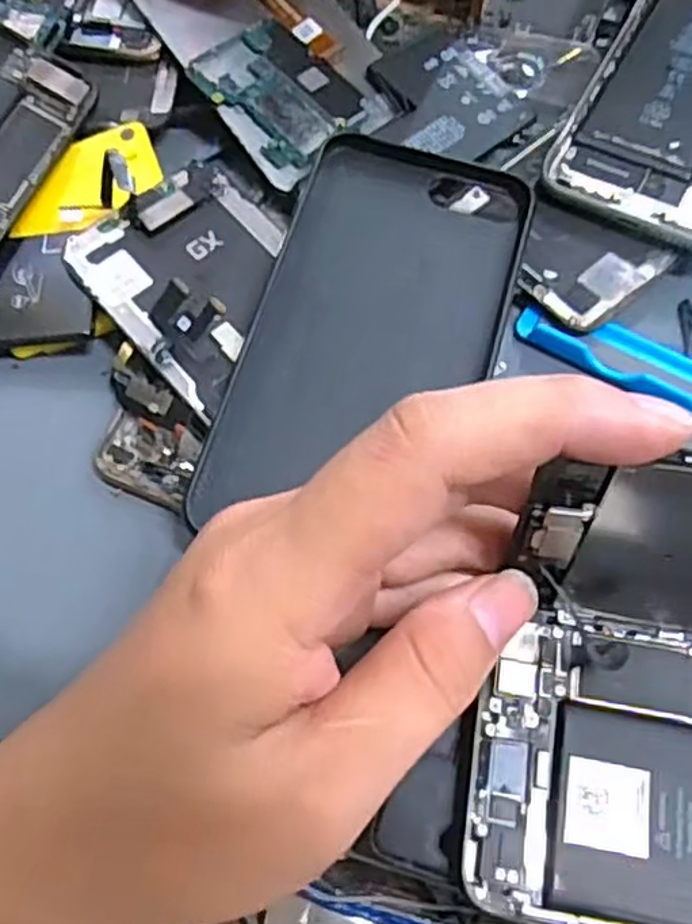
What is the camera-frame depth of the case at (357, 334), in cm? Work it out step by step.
Edge pixels: (349, 136), (200, 527)
Actual size across the view ≈ 13.8 cm
Size in pixels = √((349 − 200)² + (527 − 136)²) = 418 px
Focal length ≈ 820 px
Depth = focal length × actual size / size in pixels = 820 × 13.8 / 418 = 27.1 cm
